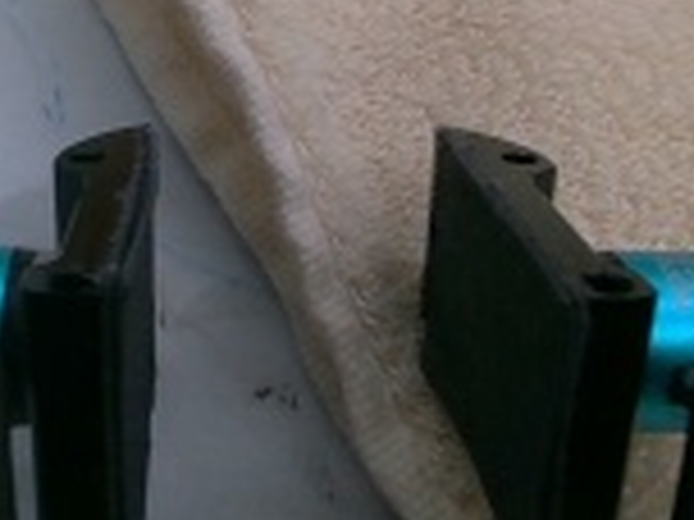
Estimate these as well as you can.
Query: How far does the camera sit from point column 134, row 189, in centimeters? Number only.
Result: 8.0
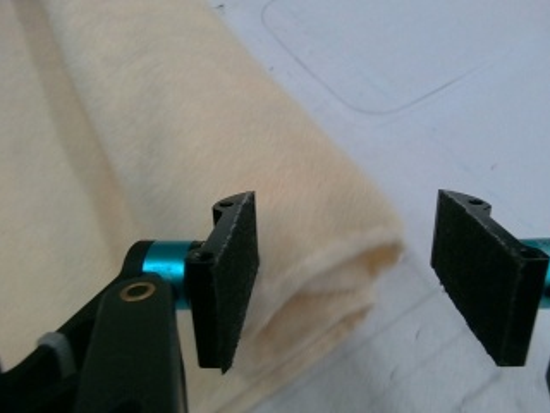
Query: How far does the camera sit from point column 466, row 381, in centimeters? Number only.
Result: 13.9
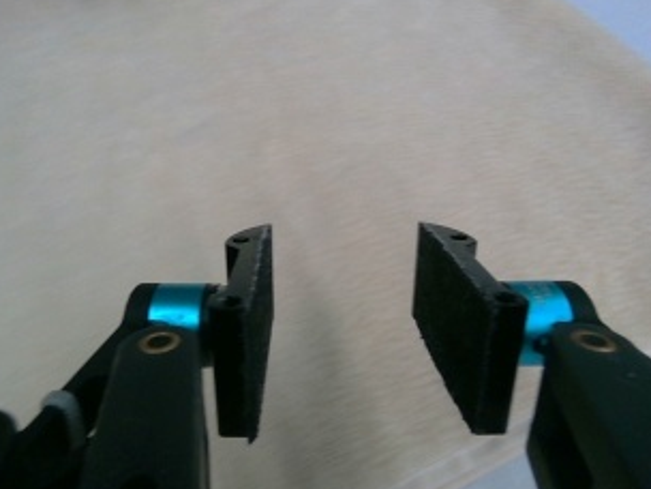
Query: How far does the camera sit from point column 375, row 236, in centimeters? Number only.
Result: 18.4
